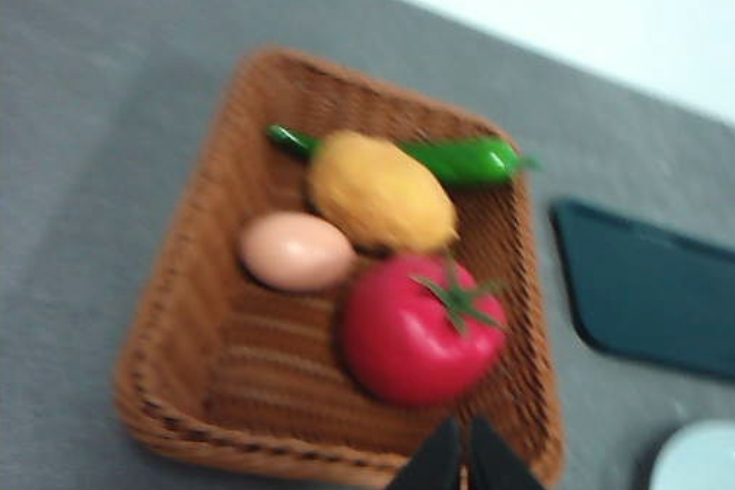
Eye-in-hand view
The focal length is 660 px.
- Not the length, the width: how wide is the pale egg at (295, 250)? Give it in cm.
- Somewhere near 4.3 cm.
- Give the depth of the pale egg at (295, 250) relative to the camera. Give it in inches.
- Roughly 13.6 in.
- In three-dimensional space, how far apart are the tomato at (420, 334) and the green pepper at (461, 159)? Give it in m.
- 0.166 m
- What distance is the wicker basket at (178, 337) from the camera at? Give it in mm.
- It's roughly 290 mm from the lens.
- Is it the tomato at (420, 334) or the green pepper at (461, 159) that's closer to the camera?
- The tomato, I think.
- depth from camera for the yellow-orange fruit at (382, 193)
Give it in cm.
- 37.7 cm from the camera.
